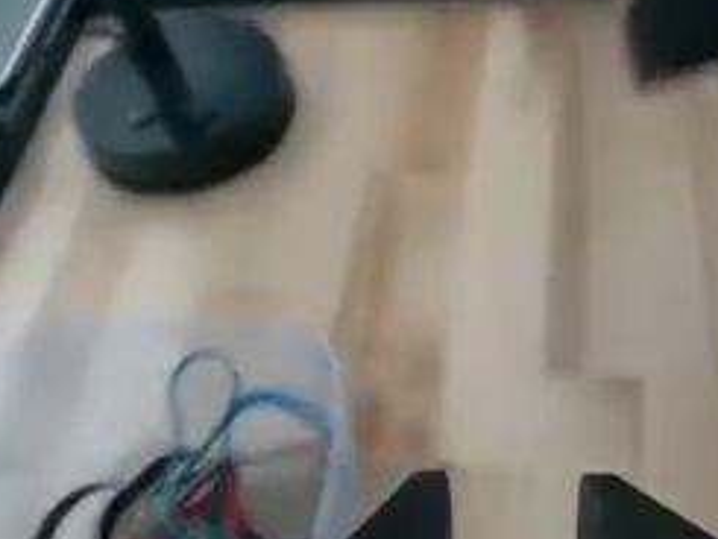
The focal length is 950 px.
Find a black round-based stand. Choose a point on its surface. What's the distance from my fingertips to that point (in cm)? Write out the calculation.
Where the fingertips would meet: pixel (518, 515), depth ≈ 11.0 cm
Black round-based stand: pixel (150, 159), depth ≈ 51.4 cm
Forward = object depth - fingertip depth = 51.4 - 11.0 = 40.4 cm
Right of the fingertips ≈ -16.1 cm
Down from the fingertips ≈ -12.2 cm
Straight-line distance = √(forward² + right² + down²) = √(40.4² + (-16.1)² + (-12.2)²) = 45.2 cm
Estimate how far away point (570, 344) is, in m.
0.434
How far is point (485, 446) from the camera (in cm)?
41.1
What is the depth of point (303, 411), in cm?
43.0
